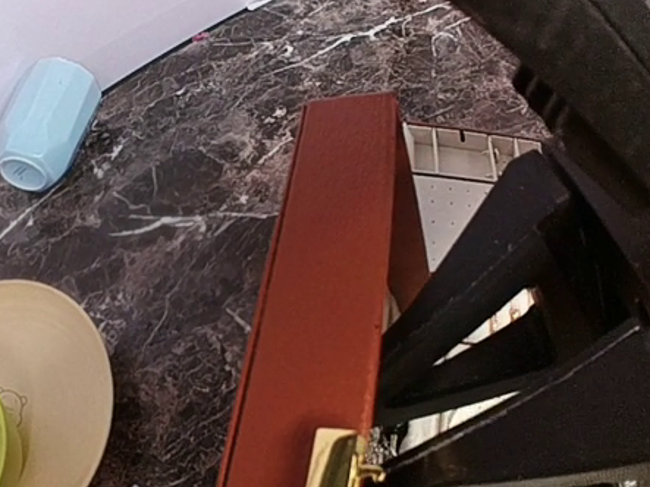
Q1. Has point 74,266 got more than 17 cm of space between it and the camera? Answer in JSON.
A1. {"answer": true}

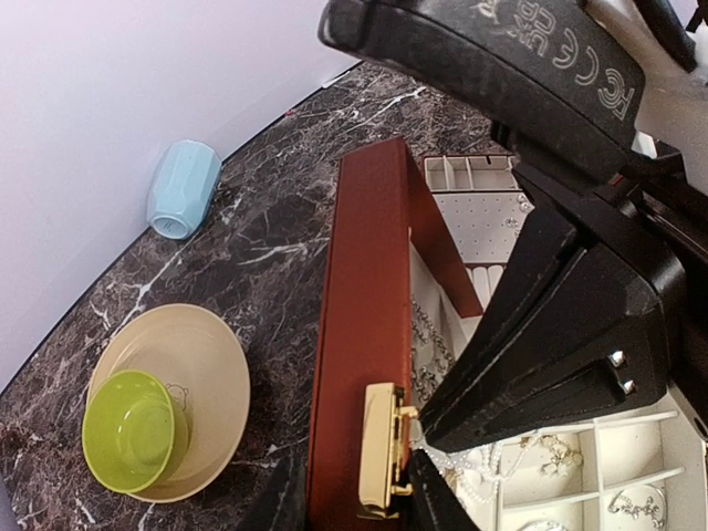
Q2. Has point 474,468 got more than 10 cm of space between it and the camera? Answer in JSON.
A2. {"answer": true}

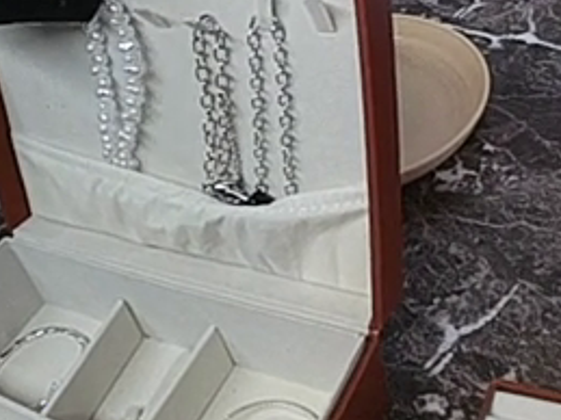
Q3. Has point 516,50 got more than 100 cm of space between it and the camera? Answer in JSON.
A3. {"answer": false}

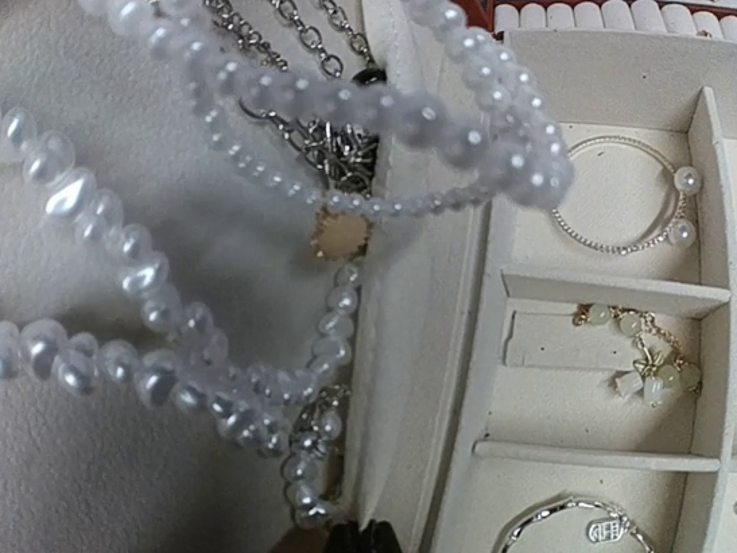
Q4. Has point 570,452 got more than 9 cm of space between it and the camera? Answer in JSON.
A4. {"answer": true}

